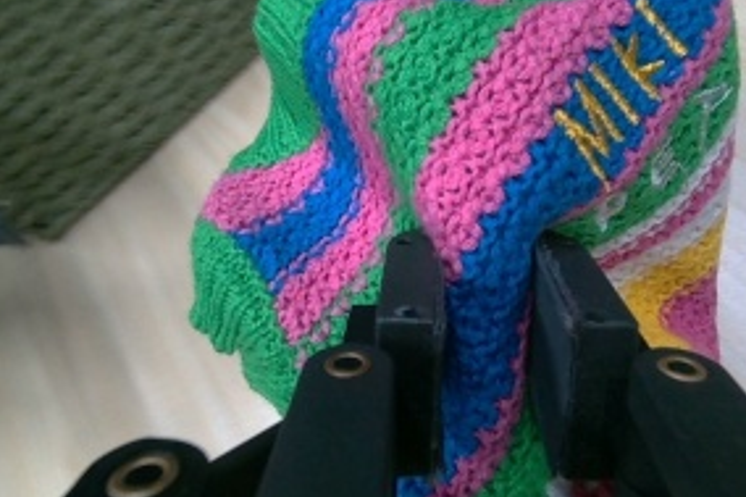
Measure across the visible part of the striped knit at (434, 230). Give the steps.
Physical span ≈ 12.2 cm
Edge pixels: (195, 230), (721, 230)
Span in the image = 721 - 195 = 526 px
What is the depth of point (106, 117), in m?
0.30
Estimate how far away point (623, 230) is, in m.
0.10
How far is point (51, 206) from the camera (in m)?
0.31
